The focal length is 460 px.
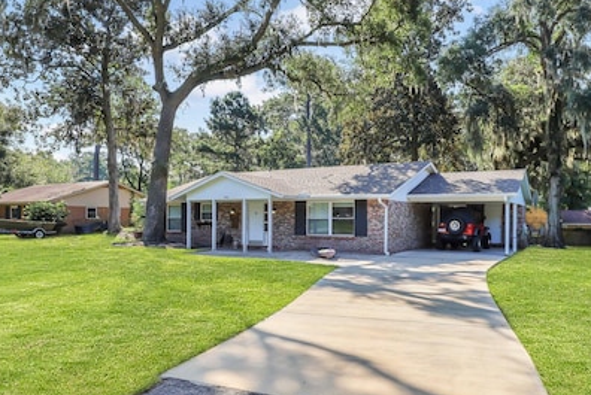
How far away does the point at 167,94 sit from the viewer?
59.1 ft

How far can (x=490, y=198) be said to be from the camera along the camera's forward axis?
15.4m

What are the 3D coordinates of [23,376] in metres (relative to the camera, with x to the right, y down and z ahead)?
(-2.43, 1.60, 4.14)

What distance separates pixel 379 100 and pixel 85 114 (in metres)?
16.1

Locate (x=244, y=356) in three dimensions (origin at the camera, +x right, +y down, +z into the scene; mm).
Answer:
(-541, 1697, 4848)

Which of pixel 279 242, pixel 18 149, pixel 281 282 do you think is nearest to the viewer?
pixel 281 282

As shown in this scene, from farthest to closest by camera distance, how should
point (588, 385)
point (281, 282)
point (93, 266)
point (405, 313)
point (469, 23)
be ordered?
point (469, 23) → point (93, 266) → point (281, 282) → point (405, 313) → point (588, 385)

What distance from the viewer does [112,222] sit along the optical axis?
2568 cm

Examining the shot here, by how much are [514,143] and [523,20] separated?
17.4 feet

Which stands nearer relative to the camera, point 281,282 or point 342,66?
point 281,282

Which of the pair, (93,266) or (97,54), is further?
(97,54)

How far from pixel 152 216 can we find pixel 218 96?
74.0ft

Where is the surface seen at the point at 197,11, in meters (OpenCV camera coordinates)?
(-3.68, -7.05, 18.12)

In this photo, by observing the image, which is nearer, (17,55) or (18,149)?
(17,55)

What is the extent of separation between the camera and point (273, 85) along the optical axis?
19307 mm

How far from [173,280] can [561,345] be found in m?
6.83

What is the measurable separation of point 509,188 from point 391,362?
13.1m

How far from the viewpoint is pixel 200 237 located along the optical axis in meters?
19.0

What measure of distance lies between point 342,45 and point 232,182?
6.60 m

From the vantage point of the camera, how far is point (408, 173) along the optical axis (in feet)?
55.6

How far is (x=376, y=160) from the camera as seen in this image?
26.6 meters

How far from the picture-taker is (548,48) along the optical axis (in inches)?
718

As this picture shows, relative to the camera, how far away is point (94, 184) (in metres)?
30.6
